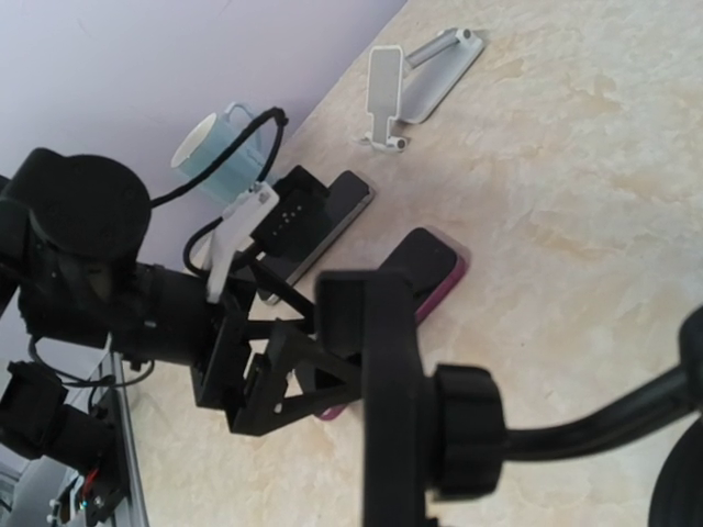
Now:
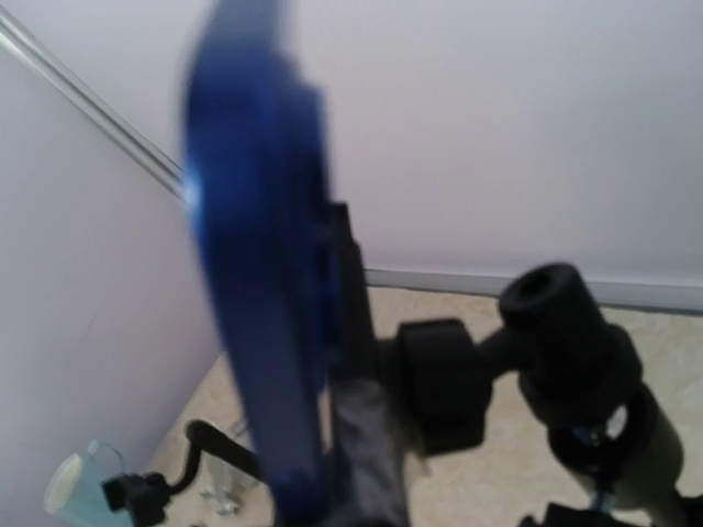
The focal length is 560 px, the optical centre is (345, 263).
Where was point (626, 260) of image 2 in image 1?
out of view
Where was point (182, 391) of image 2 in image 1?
[324, 82]
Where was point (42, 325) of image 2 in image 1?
out of view
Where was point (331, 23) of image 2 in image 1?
out of view
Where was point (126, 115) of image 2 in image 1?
out of view
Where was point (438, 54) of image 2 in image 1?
out of view
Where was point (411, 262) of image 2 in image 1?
out of view
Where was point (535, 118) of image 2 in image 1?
out of view
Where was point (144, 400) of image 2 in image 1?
[283, 84]
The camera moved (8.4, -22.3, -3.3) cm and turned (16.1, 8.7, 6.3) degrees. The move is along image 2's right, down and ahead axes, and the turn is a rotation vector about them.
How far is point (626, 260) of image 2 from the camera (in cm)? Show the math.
Match in image 1: out of view, so can't triangulate
Depth: about 40.3 cm
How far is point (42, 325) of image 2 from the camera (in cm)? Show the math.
Match in image 1: out of view, so can't triangulate
Depth: about 72.7 cm
